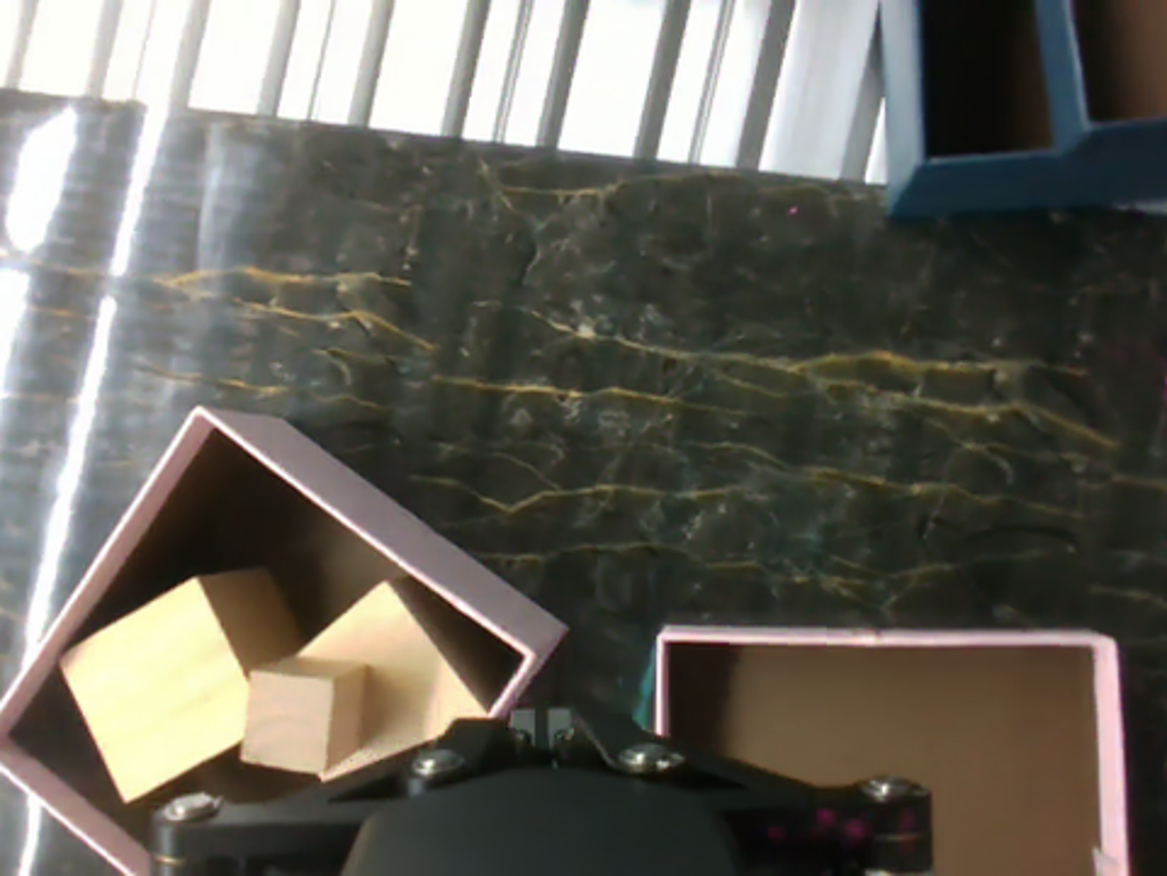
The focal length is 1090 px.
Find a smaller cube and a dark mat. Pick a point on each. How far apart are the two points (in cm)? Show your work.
Smaller cube: pixel (305, 716), depth ≈ 35.1 cm
Dark mat: pixel (750, 439), depth ≈ 42.4 cm
Offset in the image plane ≈ 17.8 cm
Depth offset = 42.4 - 35.1 = 7.3 cm
Total distance = √(offset in the image plane² + depth offset²) = √(17.8² + 7.3²) = 19.2 cm
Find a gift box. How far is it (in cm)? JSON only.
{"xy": [1105, 655], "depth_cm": 38.0}
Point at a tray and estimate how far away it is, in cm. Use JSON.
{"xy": [883, 755], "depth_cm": 40.7}
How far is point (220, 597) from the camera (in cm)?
39.9
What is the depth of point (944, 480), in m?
0.413
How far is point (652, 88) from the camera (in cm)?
43.9
